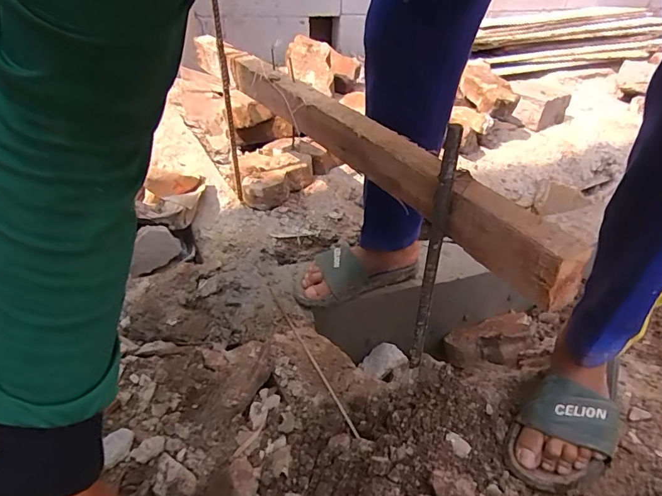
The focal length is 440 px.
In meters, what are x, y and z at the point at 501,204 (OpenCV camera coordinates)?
(0.164, -0.042, 0.409)

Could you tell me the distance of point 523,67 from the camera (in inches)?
70.29

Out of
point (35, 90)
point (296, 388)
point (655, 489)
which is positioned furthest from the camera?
point (296, 388)

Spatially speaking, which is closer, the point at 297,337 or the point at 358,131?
the point at 358,131

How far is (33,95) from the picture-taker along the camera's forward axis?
24.0cm

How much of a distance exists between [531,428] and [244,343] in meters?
0.44

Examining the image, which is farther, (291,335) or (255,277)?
(255,277)

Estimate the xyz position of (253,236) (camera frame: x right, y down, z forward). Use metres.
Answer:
(-0.163, -0.025, 0.948)

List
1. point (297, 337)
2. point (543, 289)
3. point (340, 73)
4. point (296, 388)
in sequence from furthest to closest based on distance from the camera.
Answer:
point (340, 73) → point (297, 337) → point (296, 388) → point (543, 289)

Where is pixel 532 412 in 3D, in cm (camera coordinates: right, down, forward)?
(25.3, 20.7, 53.1)

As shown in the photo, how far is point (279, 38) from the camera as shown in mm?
1739

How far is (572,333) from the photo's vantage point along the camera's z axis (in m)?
0.50

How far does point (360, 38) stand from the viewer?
1869 mm

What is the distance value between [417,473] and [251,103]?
3.250 ft

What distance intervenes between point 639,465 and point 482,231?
370 mm

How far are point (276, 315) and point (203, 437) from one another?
0.24 meters

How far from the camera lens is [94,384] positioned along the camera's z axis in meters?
0.31

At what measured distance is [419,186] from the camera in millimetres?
480

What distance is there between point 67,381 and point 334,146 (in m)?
0.46

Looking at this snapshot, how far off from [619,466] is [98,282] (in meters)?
0.59

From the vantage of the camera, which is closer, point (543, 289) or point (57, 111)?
point (57, 111)

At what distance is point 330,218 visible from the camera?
1.00 metres

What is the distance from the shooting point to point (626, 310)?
0.42 metres
